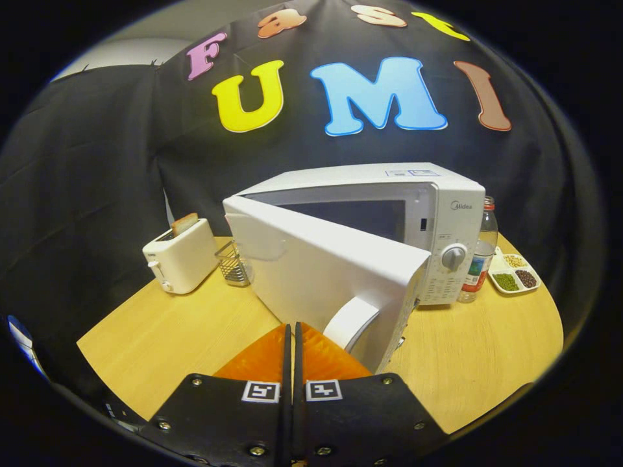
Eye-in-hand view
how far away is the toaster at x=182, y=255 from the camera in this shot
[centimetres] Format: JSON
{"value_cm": 46.9}
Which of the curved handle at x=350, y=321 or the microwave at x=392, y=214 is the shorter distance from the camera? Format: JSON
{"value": "curved handle"}
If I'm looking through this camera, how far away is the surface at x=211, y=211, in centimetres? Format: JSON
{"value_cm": 83.5}
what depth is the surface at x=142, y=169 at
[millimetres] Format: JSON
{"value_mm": 728}
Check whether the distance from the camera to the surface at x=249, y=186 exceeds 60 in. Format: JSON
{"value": false}
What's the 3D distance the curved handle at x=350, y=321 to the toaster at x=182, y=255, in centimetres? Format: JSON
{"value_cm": 49.8}
